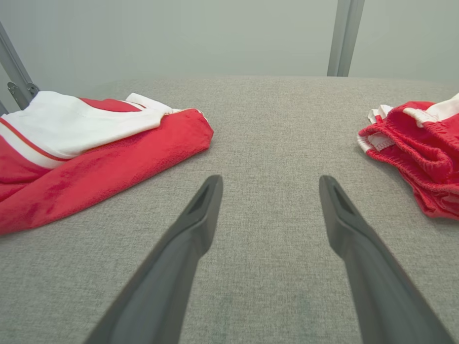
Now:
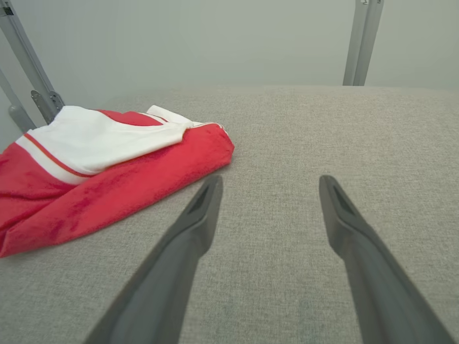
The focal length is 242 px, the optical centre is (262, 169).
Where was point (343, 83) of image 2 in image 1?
[327, 74]
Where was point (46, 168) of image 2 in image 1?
[20, 152]
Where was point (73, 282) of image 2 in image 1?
[49, 263]
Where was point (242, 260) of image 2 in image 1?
[218, 238]
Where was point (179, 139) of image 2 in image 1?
[157, 124]
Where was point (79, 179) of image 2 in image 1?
[55, 163]
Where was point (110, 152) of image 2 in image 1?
[87, 136]
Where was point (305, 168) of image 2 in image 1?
[283, 152]
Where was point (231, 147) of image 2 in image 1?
[210, 131]
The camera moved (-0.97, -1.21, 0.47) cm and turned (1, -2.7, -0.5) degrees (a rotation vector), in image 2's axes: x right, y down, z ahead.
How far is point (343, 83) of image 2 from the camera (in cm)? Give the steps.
In image 1: (327, 74)
Lens distortion: small
Without the rotation = (327, 74) rotated by (-1, 2.7, 0.5) degrees = (340, 78)
Parallax in y = 78 − 83 = -5 px, too small to triangulate
Depth ≈ 73.9 cm
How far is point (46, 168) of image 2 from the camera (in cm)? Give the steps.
In image 1: (20, 152)
Lens distortion: too large to triangulate
Depth ≈ 19.7 cm
